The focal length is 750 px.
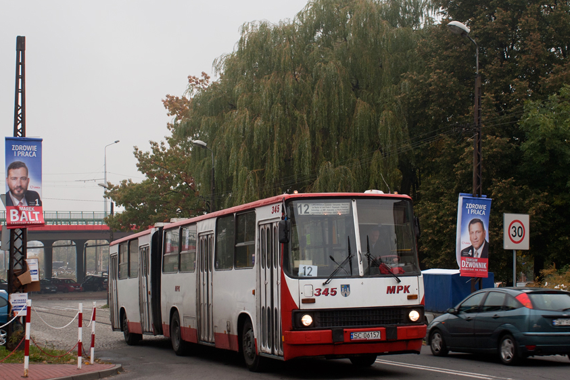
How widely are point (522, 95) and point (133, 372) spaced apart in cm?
2388

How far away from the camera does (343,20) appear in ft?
116

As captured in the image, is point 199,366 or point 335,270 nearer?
point 335,270

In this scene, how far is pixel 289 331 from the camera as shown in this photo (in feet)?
37.1

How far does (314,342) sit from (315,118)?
2301 centimetres

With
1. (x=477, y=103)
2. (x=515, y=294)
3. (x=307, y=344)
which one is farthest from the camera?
(x=477, y=103)

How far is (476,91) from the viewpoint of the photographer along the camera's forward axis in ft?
75.3

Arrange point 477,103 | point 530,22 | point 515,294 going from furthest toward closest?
point 530,22
point 477,103
point 515,294

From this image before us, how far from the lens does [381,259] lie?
1183 centimetres

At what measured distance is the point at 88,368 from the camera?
539 inches

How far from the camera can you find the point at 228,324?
556 inches

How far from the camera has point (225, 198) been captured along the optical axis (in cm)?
3685

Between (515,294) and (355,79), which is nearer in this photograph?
(515,294)

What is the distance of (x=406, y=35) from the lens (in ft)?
118

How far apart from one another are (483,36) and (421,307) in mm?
25073

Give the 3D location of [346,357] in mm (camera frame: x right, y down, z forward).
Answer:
(964, 2621, 11659)

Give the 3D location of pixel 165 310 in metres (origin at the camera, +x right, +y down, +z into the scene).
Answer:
(-2.96, 2.99, 18.66)

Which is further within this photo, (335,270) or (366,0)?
(366,0)

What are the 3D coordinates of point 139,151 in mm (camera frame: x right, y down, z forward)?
(-10215, -2684, 52792)

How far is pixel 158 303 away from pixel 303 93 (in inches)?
673

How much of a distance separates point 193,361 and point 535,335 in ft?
23.6

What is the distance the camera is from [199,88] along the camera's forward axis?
4051 cm

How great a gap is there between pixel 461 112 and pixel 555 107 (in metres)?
4.60
